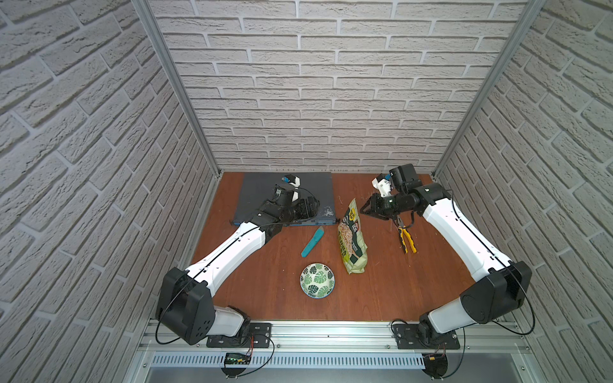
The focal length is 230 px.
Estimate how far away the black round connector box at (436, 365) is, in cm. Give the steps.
Edges: (424, 365), (448, 365)
True size ~ 7.3 cm
Size in the image = 448 - 424 = 24 px
Depth = focal length * true size / size in the image = 230 * 7.3 / 24 = 70.0 cm
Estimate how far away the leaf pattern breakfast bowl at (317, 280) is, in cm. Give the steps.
Edges: (299, 280), (335, 280)
True size ~ 12.8 cm
Size in the image = 335 - 299 = 36 px
Depth = focal length * true size / size in the image = 230 * 12.8 / 36 = 81.8 cm
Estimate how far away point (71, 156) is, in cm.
51.1
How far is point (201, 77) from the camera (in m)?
0.893
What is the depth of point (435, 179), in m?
1.266
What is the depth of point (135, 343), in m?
0.727
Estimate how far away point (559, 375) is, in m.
0.644
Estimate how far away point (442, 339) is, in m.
0.697
